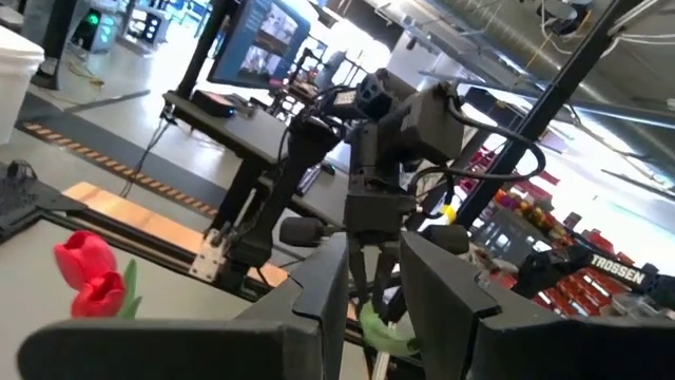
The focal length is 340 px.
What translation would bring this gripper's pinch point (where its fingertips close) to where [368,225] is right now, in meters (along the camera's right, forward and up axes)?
(0.015, 0.191, -0.009)

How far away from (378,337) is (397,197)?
0.118 metres

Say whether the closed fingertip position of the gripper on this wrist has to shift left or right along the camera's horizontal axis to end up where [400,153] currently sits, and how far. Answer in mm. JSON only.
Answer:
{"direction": "right", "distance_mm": 47}

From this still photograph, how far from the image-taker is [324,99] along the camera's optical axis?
54.3cm

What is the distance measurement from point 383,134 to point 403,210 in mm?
86

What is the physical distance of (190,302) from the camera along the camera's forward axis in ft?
2.105

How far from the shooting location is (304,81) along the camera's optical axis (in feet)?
11.449

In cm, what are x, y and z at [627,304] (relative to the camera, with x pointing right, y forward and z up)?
(233.8, 275.7, -90.6)

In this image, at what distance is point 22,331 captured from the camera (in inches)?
17.92

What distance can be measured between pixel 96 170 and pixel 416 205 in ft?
8.284

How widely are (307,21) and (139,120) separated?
2302mm

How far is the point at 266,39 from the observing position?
127.6 centimetres

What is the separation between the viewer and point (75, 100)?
280.9 cm

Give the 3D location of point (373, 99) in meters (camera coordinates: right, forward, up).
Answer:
(0.035, 0.359, 0.098)

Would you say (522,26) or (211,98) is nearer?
(211,98)

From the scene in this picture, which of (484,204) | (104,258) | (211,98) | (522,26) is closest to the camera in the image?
(104,258)

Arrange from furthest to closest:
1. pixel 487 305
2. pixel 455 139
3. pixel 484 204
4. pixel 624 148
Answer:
pixel 624 148 > pixel 484 204 > pixel 455 139 > pixel 487 305

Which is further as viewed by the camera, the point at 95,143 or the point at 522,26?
the point at 522,26

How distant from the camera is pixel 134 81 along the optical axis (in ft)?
12.529

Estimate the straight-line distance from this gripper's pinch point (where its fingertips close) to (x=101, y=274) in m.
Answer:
0.211

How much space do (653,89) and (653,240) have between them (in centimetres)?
171.1

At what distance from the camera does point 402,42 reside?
524.3 centimetres

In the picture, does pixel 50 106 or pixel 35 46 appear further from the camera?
pixel 50 106

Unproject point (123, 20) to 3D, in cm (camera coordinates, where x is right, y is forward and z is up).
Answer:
(-286.9, 448.1, 229.0)

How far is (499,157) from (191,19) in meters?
5.524

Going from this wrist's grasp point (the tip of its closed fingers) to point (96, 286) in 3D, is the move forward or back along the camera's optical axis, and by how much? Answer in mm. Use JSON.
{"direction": "forward", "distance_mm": 113}

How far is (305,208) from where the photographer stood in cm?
119.9
